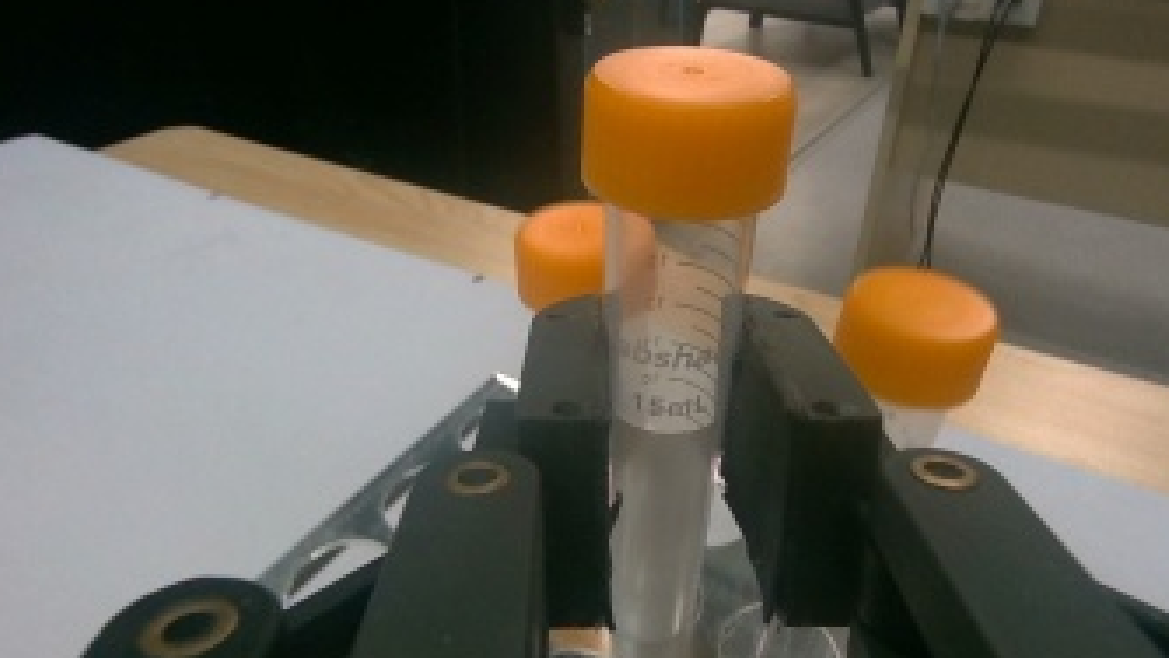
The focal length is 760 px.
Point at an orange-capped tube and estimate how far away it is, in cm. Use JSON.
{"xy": [558, 239], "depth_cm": 11.7}
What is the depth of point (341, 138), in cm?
151.4
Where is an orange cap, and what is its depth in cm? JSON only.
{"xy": [687, 117], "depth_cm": 6.4}
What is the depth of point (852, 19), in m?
3.106
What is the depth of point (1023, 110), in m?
1.220
